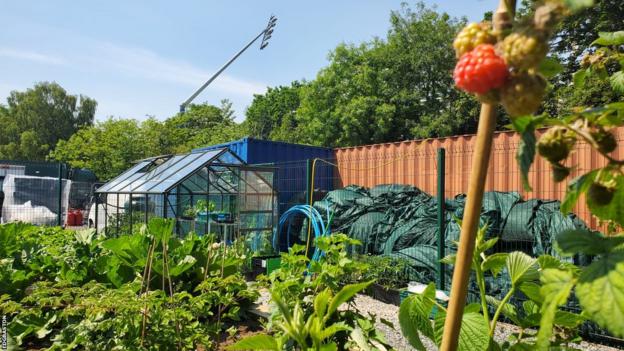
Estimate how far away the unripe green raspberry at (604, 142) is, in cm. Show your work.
Opposite edges: (600, 128), (610, 153)
Real size ≈ 4.0 cm
Size in the image = √((610 - 600)² + (153 - 128)²) = 27 px
Focal length ≈ 440 px
Distance from the camera = focal length × real size / size in the image = 440 × 4.0 / 27 = 65.2 cm
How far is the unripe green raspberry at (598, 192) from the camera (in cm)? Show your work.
Opposite edges: (588, 189), (612, 199)
Real size ≈ 4.2 cm
Size in the image = √((612 - 588)² + (199 - 189)²) = 26 px
Distance from the camera = focal length × real size / size in the image = 440 × 4.2 / 26 = 71.1 cm
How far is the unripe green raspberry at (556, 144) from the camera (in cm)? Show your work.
Opposite edges: (565, 127), (546, 160)
Real size ≈ 5.5 cm
Size in the image = √((565 - 546)² + (160 - 127)²) = 38 px
Distance from the camera = focal length × real size / size in the image = 440 × 5.5 / 38 = 63.7 cm
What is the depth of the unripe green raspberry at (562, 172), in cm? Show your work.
Opposite edges: (559, 163), (559, 182)
Real size ≈ 2.9 cm
Size in the image = 182 - 163 = 19 px
Distance from the camera = focal length × real size / size in the image = 440 × 2.9 / 19 = 67.2 cm
